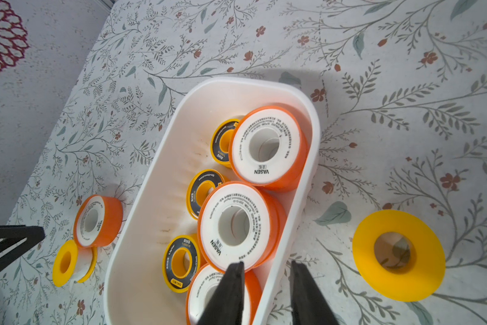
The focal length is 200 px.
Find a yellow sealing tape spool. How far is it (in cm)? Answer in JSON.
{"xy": [410, 283], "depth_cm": 14.1}
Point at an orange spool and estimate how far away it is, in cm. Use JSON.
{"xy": [100, 213], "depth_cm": 29.8}
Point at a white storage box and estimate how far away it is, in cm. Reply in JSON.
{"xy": [144, 308], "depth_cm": 20.5}
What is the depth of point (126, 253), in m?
0.204
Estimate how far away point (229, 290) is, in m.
0.075
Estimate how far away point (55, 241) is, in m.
0.363
